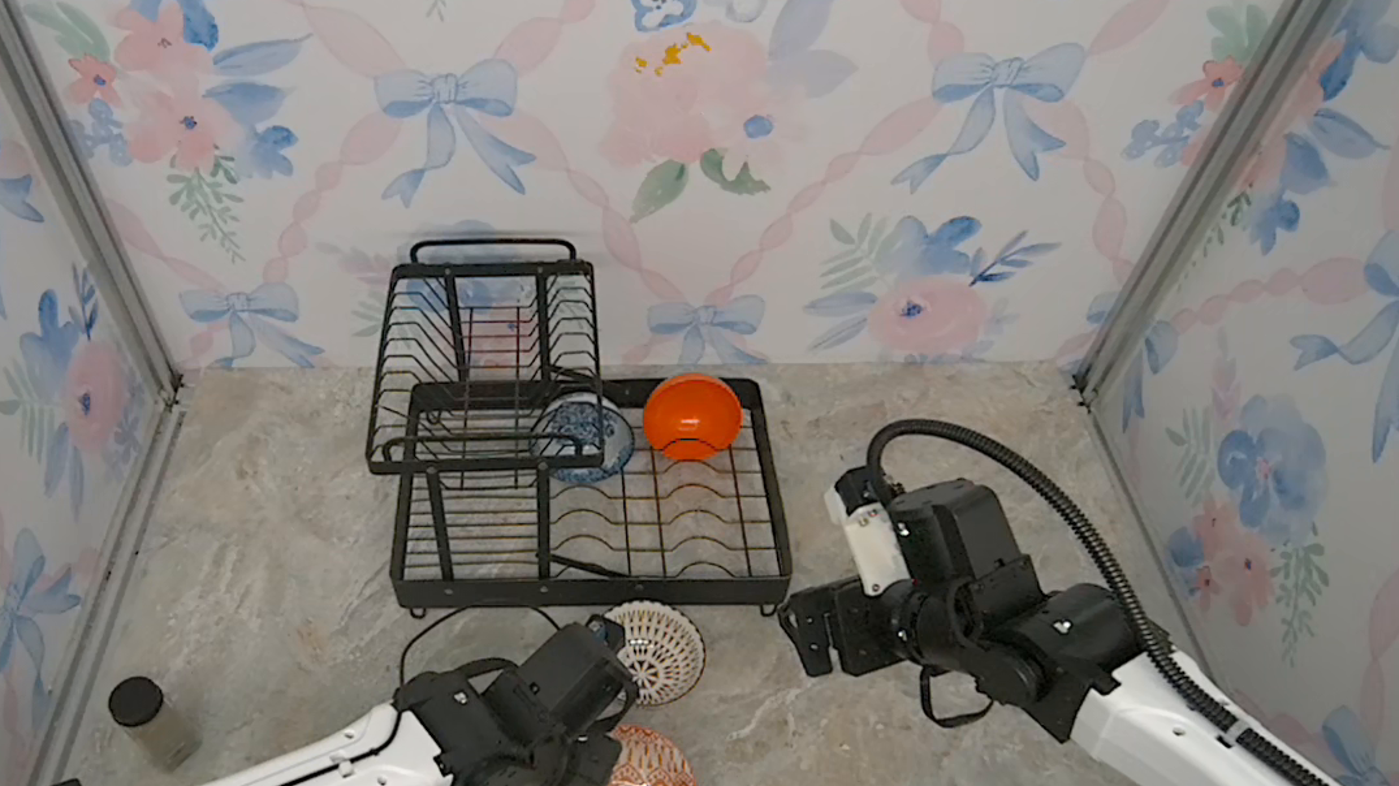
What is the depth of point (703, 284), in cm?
116.9
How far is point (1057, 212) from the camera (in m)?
1.09
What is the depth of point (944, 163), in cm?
104.3
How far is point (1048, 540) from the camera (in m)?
1.08
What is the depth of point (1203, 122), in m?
1.00
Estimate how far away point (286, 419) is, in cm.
118.8
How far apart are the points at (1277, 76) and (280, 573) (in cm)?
110.3
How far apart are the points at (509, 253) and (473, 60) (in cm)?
22.3
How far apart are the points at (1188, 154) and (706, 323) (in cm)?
54.0
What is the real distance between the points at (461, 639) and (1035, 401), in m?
0.77
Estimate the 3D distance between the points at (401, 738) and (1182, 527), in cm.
95.9
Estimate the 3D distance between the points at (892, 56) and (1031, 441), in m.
0.49
